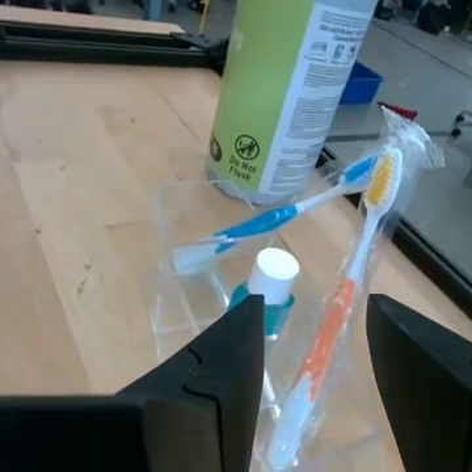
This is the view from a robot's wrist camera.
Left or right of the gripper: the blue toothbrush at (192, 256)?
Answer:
left
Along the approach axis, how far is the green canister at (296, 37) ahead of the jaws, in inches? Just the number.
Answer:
9.6
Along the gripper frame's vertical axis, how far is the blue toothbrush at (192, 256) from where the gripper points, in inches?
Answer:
down: 2.1
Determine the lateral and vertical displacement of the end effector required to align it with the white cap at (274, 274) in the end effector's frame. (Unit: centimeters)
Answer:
left: 1.1 / down: 3.4
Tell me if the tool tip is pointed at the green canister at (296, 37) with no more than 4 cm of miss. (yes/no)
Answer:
no
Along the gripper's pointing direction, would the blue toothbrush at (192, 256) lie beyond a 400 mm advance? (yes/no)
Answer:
no
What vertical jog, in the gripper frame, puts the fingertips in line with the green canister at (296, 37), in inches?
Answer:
up: 3.3
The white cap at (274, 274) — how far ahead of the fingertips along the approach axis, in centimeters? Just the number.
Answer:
9.3
